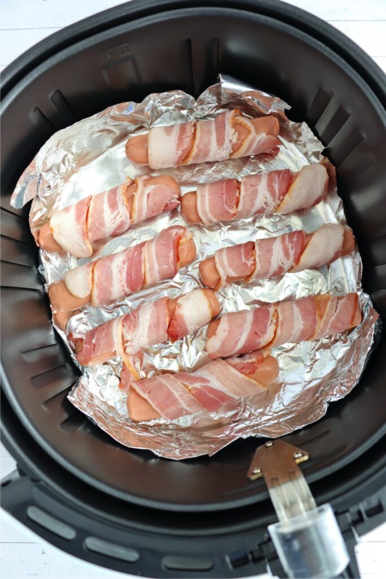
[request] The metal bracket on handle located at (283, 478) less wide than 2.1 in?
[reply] Yes
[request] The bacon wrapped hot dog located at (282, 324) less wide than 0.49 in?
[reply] No
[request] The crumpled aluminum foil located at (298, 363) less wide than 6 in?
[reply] No
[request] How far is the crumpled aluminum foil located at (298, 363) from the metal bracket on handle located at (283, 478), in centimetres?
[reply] 11.0 cm
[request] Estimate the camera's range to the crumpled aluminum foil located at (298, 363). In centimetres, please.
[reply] 51.4 cm
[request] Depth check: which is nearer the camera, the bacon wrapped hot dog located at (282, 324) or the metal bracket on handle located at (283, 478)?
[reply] The metal bracket on handle
